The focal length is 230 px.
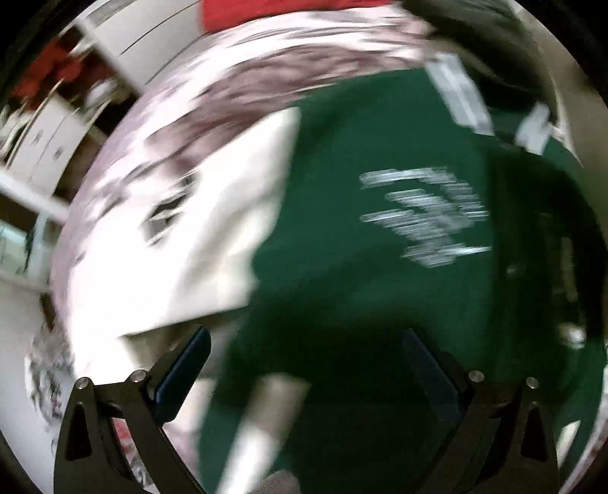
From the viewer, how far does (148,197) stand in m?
0.251

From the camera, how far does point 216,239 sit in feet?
0.612

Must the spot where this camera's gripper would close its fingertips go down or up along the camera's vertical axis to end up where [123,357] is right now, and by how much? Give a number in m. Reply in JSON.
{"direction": "down", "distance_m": 0.091}

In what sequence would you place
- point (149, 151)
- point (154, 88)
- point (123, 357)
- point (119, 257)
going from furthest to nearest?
point (154, 88) > point (149, 151) > point (119, 257) > point (123, 357)

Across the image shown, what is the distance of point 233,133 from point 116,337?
1.036 feet

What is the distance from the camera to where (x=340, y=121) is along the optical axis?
0.598ft

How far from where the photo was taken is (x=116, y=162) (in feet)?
1.292

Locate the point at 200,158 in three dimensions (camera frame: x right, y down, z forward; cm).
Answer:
(-13.8, -13.3, 26.6)

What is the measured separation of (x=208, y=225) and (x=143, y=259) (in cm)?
13.2

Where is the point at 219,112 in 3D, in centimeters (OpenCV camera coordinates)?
(-13.3, -22.9, 29.5)

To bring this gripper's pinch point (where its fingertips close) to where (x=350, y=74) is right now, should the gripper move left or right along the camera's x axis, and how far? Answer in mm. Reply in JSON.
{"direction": "right", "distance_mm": 72}

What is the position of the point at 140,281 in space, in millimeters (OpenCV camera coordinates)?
(-199, 28, 232)

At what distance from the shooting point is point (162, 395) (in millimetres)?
64

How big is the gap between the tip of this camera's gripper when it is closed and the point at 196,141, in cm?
30.0

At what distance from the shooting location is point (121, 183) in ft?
1.067

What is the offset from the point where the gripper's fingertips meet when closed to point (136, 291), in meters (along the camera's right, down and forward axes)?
(-0.205, 0.005, 0.099)

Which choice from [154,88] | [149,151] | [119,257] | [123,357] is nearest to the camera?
[123,357]

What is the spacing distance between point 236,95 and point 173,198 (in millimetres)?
217

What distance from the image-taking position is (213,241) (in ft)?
0.613

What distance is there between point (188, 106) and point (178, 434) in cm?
52.3

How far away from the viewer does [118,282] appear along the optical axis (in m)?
0.245

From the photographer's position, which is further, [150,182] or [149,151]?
[149,151]

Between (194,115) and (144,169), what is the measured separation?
12.6cm

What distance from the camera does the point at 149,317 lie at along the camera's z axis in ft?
0.701

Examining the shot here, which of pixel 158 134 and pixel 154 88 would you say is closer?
pixel 158 134

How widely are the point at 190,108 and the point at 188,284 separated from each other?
0.362m
